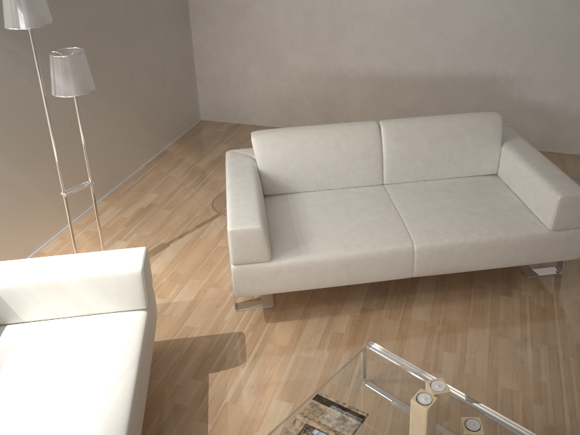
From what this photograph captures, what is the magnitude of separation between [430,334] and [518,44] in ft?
8.09

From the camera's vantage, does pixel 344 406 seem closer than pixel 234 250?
Yes

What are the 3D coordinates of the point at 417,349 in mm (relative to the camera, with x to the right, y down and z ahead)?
(593, 603, 2931)

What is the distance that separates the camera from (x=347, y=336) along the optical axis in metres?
3.03

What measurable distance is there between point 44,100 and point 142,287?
1.02 meters

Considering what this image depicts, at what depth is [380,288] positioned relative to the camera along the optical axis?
3.33 m

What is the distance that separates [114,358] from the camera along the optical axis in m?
2.42

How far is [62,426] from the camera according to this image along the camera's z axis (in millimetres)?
2150

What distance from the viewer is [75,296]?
260 cm

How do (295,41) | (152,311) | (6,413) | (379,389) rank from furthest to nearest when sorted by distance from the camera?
(295,41) → (152,311) → (379,389) → (6,413)

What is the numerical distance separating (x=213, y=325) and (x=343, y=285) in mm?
679

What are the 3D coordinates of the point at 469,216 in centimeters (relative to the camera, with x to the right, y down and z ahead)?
(93, -1, 315)

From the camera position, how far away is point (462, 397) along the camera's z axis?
2354 mm

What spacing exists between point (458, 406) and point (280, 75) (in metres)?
3.41

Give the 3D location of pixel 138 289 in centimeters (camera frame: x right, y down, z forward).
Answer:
(-63, 29, 262)

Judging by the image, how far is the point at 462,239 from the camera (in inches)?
118

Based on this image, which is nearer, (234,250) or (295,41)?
(234,250)

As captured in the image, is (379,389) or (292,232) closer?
(379,389)

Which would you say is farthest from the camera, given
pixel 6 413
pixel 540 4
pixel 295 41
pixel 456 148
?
pixel 295 41

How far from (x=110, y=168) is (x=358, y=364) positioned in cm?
257

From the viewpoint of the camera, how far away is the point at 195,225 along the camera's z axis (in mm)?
3967

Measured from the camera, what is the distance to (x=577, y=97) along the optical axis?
14.4 ft

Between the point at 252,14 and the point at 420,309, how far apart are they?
2.90 metres
